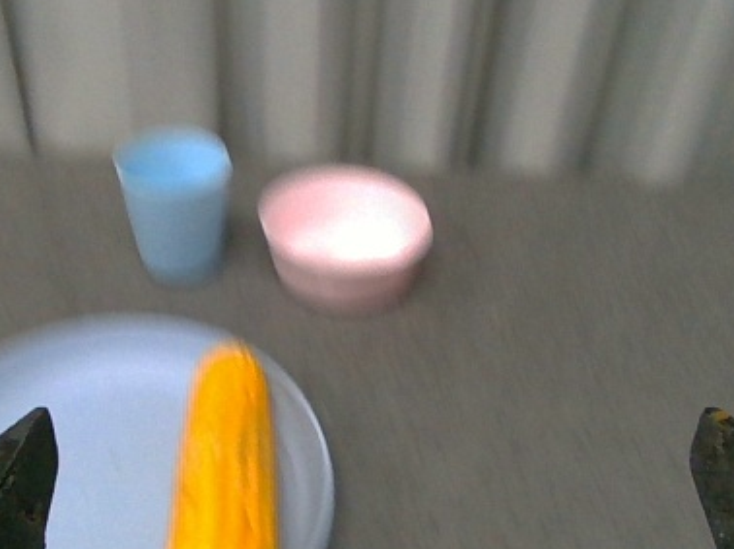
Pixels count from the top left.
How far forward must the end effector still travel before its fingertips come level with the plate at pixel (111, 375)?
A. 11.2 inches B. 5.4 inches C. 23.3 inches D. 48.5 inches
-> A
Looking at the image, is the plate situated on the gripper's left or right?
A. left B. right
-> A
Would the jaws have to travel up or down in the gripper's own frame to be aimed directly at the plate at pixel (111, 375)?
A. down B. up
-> A
